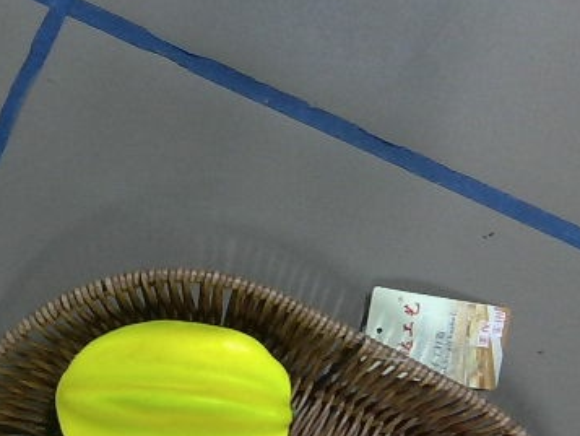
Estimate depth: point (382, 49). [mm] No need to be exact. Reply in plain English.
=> Close to 387 mm.
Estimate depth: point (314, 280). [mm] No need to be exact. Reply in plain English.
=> Close to 382 mm.
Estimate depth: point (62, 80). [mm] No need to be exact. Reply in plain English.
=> Close to 369 mm.
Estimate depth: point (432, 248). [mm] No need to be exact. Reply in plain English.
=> Close to 389 mm.
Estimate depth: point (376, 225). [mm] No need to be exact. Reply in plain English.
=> Close to 386 mm.
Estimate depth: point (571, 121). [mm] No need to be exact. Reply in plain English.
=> Close to 397 mm.
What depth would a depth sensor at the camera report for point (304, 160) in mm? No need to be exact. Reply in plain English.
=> 382 mm.
